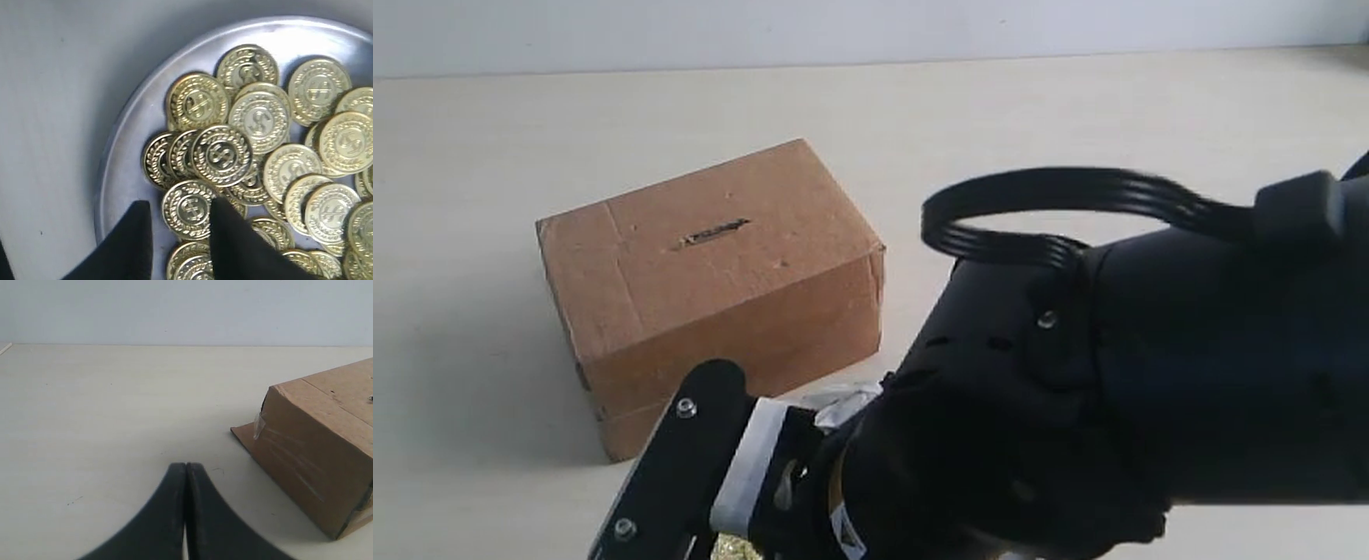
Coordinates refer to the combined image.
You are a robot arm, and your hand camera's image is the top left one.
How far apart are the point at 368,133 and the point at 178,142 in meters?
0.104

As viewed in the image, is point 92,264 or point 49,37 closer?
point 92,264

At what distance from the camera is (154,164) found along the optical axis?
186 millimetres

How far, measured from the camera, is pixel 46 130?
0.604 ft

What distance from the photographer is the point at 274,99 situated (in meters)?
0.185

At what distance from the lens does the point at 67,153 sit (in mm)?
185

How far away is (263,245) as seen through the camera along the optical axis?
87 mm

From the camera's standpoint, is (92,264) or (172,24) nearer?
(92,264)

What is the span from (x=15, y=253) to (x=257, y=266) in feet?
0.522

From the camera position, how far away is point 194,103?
0.183 metres

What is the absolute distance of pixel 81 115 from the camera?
185 mm

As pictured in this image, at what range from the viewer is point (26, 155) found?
18.4 centimetres

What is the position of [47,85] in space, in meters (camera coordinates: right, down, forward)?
(-0.076, -0.030, 0.183)

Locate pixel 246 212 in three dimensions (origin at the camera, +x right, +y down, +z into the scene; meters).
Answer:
(0.034, 0.041, 0.192)

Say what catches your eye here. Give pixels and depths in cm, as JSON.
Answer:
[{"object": "plate", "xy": [127, 137], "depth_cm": 17.9}]

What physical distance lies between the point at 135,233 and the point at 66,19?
0.455 ft

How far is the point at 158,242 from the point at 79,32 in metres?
0.124
